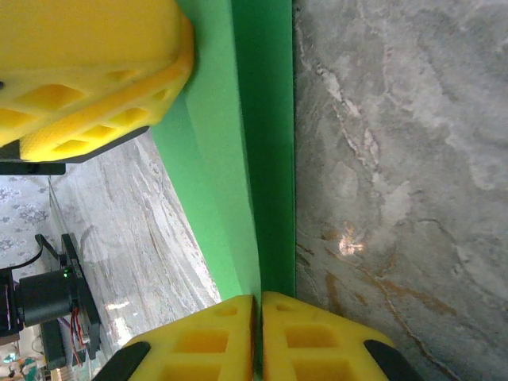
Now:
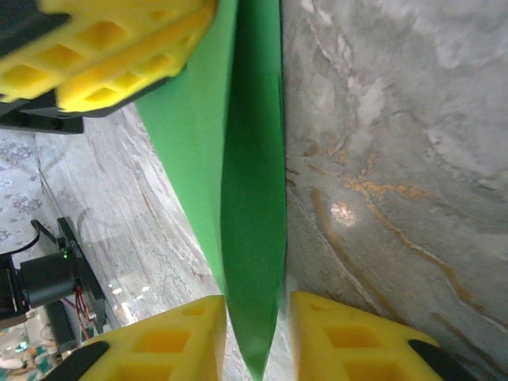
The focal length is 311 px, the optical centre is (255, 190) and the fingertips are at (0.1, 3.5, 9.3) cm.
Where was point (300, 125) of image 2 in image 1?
[319, 207]
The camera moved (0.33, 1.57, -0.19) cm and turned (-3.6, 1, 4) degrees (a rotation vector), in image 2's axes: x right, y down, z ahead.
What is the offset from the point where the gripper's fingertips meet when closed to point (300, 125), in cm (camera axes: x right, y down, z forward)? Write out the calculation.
In image 1: (319, 207)
Lens distortion: small
Without the rotation = (319, 207) rotated by (3.6, -1, -4) degrees = (314, 183)
Parallax in y = 183 − 125 = 58 px
Pixels from centre = 183 − 190 = -7 px
Depth = (focal length × move down − pixels from centre × move ahead) ÷ parallax = (311 × 1.57 − (-7) × (-0.19)) ÷ 58 = (488.27 − 1.33) ÷ 58 = 486.94 ÷ 58 = 8.4 cm
Right of the camera = (x − centre x) × depth ÷ focal length = (300 − 255) × 8.4 ÷ 311 = 1.2 cm
Down from the camera = (y − centre y) × depth ÷ focal length = (125 − 190) × 8.4 ÷ 311 = -1.8 cm
Offset = (right, down, depth) − fingertips = (1.2, -1.8, 8.4) − (0.1, 3.5, 9.3) = (1.1, -5.3, -0.9) cm
Between the fingers? no
